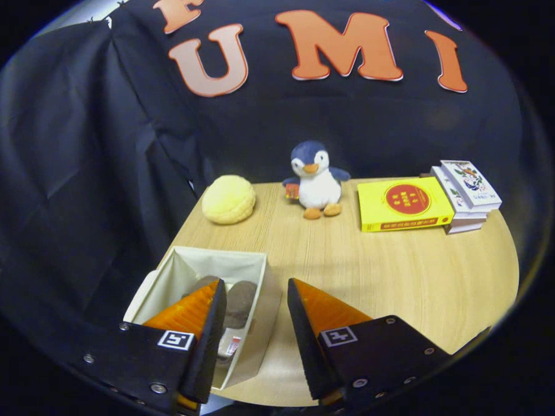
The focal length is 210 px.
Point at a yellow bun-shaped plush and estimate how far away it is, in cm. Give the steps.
Position in the image: (228, 199)
Endpoints: (202, 199), (255, 199)
Span in pixels = 255 - 202 = 53 px
Real span ≈ 15.8 cm
Distance from the camera = focal length · real span / span in pixels = 210 · 15.8 / 53 = 62.6 cm
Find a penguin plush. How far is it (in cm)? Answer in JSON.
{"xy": [320, 179], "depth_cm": 52.3}
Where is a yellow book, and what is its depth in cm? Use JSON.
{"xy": [406, 204], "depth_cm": 44.4}
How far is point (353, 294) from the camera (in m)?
0.357
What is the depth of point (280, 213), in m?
0.617
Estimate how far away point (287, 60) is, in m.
0.494
